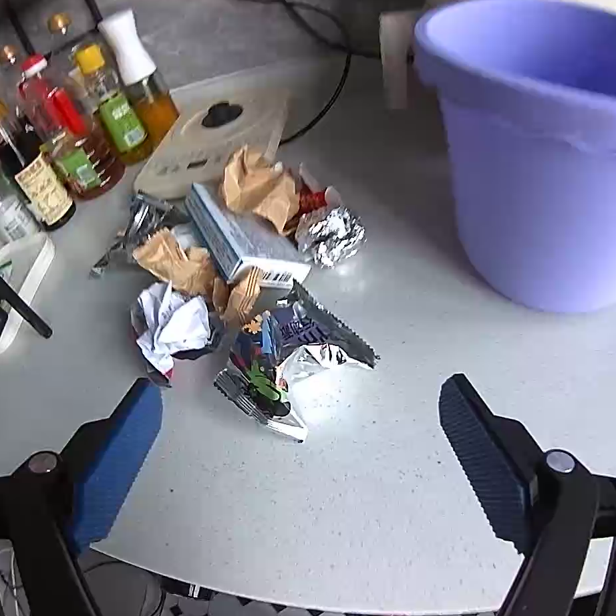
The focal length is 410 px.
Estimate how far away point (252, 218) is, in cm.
31.8
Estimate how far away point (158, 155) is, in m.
0.480
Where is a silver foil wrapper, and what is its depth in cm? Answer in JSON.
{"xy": [329, 236], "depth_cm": 29.5}
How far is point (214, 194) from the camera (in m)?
0.323
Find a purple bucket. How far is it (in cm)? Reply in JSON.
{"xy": [582, 118], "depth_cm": 11.9}
